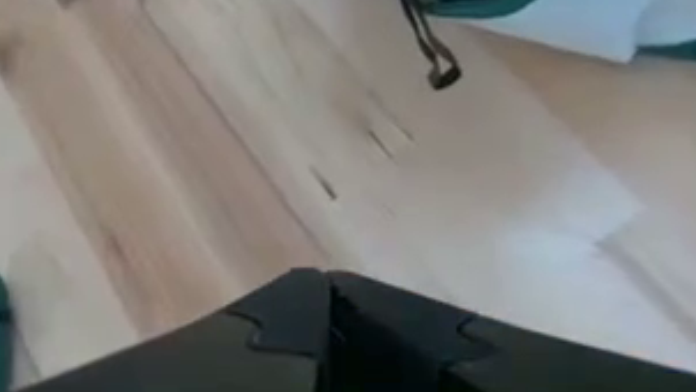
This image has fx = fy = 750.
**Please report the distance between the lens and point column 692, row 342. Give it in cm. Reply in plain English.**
In this image, the depth of point column 692, row 342 is roughly 25.1 centimetres.

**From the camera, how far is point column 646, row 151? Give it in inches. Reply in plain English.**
Point column 646, row 151 lies at roughly 10.7 inches from the camera.

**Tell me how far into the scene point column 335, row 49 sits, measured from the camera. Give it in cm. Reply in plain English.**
The estimated depth of point column 335, row 49 from the camera is 30.9 centimetres.

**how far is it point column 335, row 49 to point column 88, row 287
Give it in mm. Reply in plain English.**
The distance from point column 335, row 49 to point column 88, row 287 is 141 millimetres.

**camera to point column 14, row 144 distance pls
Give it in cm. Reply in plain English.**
The depth of point column 14, row 144 is 32.7 centimetres.

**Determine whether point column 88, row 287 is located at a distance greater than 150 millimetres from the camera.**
yes

